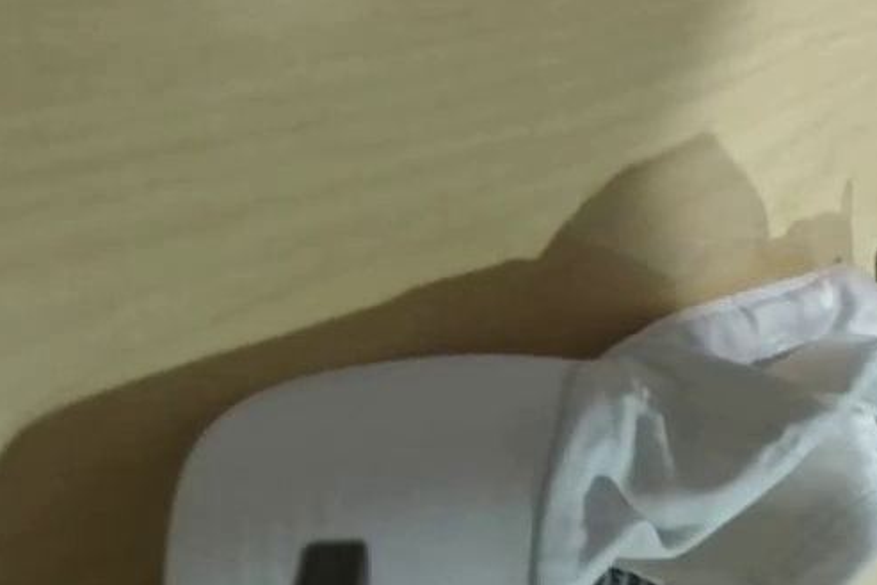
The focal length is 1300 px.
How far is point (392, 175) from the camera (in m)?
0.27
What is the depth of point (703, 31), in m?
0.33
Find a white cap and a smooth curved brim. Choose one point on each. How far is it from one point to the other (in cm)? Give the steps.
White cap: pixel (623, 512), depth ≈ 28.8 cm
Smooth curved brim: pixel (394, 456), depth ≈ 25.9 cm
Gap in the image plane ≈ 5.0 cm
Depth gap = 28.8 − 25.9 = 2.9 cm
Distance = √(gap in the image plane² + depth gap²) = √(5.0² + 2.9²) = 5.8 cm
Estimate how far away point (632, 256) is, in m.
0.34
